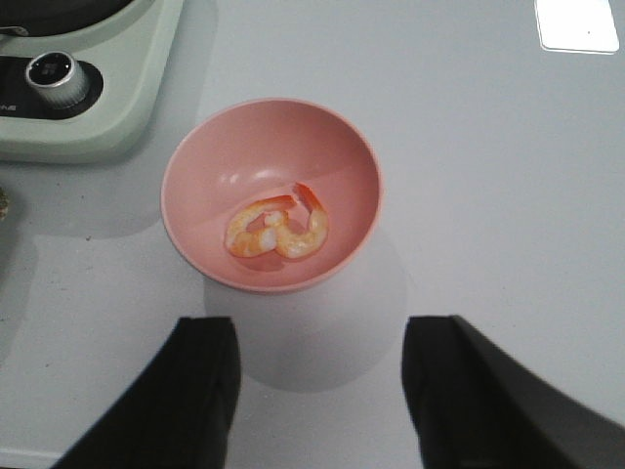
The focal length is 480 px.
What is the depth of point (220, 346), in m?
0.10
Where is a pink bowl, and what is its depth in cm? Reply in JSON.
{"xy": [244, 156], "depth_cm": 33.9}
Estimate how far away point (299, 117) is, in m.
0.33
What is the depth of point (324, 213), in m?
0.34
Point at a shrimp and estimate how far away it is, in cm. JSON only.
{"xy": [244, 243], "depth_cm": 32.1}
